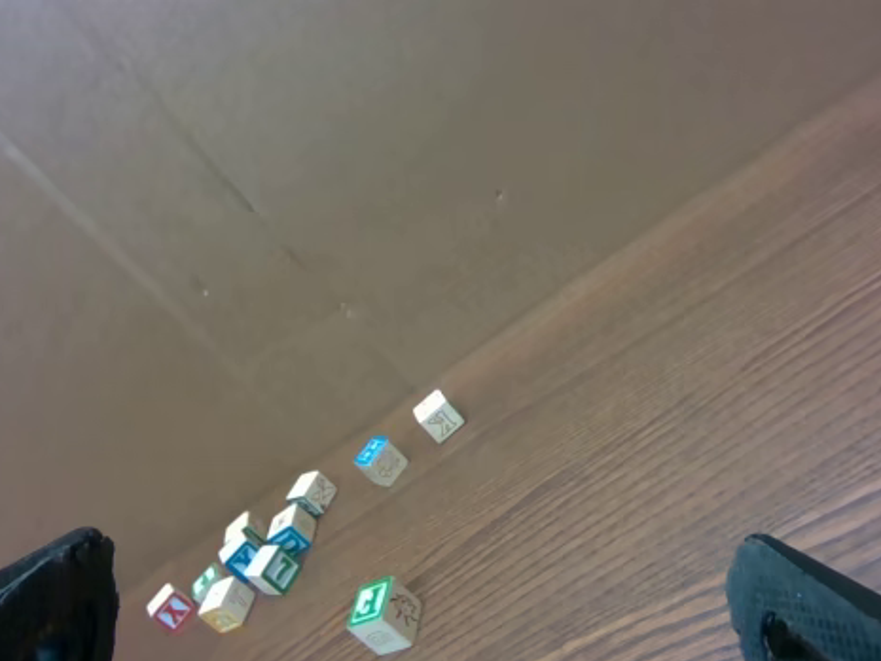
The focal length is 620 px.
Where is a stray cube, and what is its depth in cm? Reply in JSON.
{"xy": [228, 599], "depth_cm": 52.1}
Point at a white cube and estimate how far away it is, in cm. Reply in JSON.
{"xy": [313, 491], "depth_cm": 58.0}
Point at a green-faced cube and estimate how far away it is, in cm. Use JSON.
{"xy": [271, 574], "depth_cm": 51.3}
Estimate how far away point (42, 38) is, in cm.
52.3
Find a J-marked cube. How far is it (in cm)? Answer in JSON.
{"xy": [385, 616], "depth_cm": 36.3}
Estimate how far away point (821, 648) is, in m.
0.07
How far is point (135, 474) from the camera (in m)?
0.73
